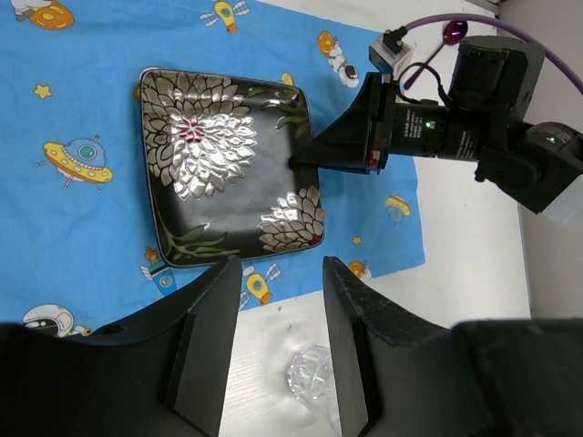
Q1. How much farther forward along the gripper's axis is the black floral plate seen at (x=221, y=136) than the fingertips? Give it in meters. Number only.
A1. 0.23

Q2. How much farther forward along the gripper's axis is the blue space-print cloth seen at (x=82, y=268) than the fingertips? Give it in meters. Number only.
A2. 0.08

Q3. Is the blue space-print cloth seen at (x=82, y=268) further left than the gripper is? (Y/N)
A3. Y.

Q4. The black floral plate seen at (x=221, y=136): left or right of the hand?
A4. left

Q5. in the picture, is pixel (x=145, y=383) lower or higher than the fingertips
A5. Lower.

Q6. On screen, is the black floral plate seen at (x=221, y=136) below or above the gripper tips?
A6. Above.

